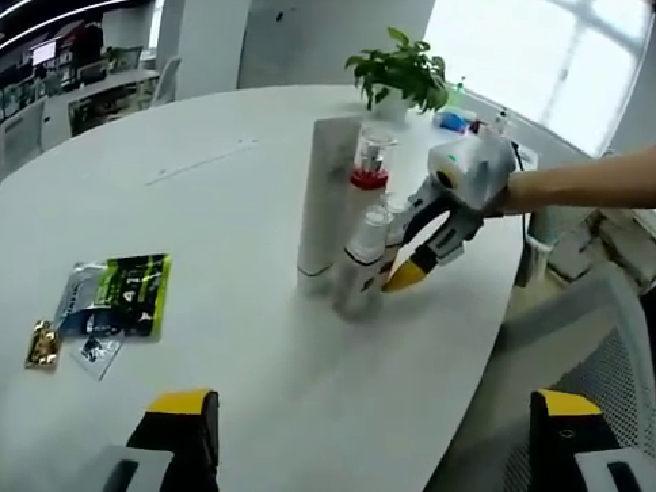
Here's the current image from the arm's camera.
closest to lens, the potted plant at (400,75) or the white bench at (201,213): the white bench
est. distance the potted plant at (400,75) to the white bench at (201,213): 32.3 in
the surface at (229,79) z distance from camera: 104.6 in
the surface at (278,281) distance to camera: 12.7 in
